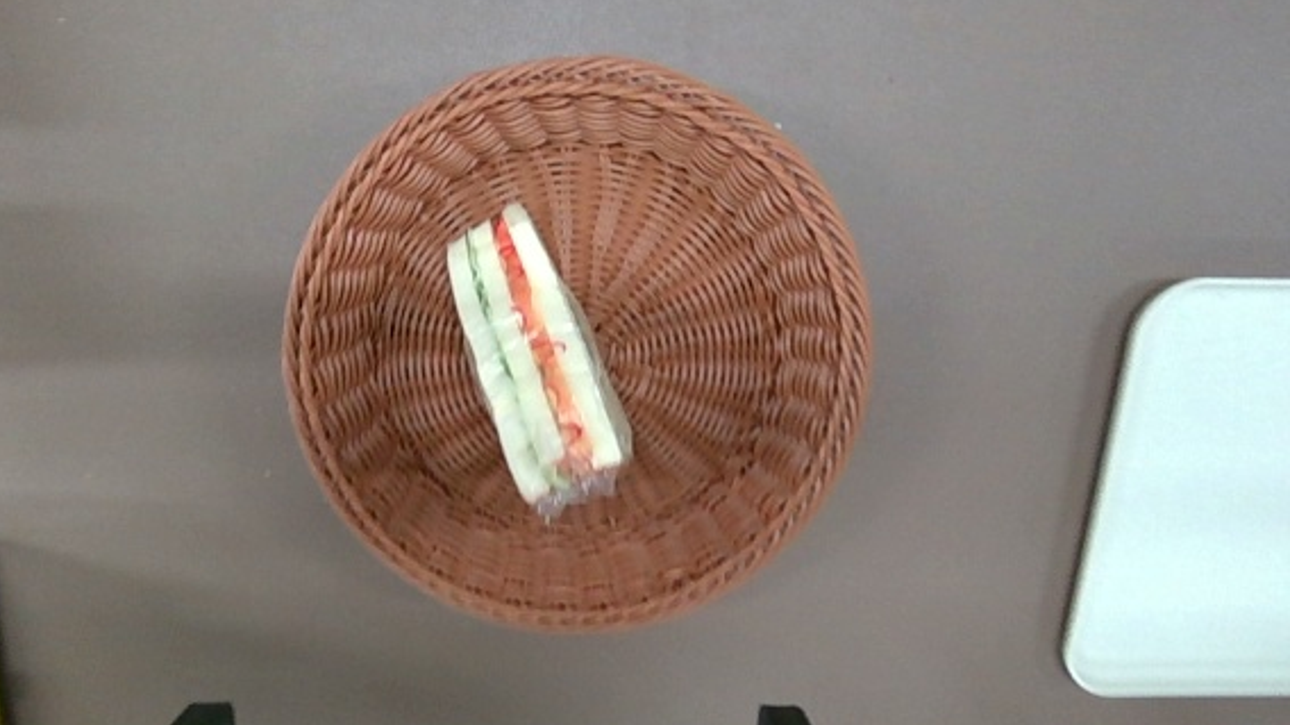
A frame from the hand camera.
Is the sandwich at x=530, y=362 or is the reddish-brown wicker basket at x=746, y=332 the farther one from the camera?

The reddish-brown wicker basket

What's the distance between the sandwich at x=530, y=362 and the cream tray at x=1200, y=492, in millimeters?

425 millimeters

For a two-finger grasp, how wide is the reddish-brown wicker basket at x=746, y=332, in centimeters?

29.1 centimeters

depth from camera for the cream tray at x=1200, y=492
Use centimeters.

52.8 centimeters

